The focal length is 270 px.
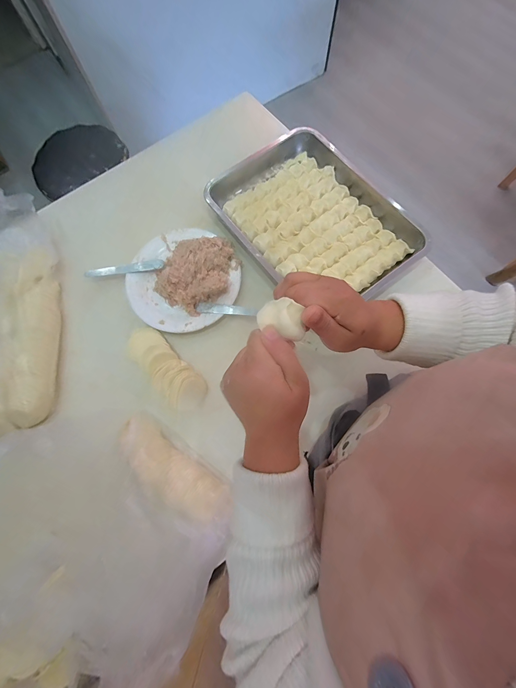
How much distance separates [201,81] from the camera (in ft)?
4.864

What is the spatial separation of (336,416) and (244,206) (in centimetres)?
45.3

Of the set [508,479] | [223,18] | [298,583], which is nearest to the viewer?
[508,479]

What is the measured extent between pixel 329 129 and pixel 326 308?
186.7 centimetres

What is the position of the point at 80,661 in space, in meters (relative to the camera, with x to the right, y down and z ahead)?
(-0.219, 0.393, 0.333)

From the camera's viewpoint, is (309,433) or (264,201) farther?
(264,201)

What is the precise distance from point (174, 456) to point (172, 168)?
2.034 feet

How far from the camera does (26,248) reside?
521 millimetres

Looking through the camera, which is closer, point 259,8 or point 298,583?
point 298,583

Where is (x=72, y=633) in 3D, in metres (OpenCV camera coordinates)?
(-0.242, 0.378, 0.351)

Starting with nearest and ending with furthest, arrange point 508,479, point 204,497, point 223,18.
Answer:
point 508,479
point 204,497
point 223,18

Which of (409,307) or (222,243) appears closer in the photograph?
(409,307)

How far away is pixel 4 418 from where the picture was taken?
17.73 inches

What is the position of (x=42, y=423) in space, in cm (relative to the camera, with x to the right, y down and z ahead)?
(-38.4, 14.0, 47.8)

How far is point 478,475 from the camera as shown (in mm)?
169

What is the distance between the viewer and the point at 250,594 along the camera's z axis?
230mm

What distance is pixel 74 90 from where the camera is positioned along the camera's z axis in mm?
1622

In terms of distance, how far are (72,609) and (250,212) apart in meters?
0.709

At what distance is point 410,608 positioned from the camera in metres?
0.150

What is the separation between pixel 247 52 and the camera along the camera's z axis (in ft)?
4.854

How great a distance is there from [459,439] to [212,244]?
487 millimetres

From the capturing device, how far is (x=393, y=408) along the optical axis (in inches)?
10.07

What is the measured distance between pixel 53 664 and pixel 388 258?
0.838 metres
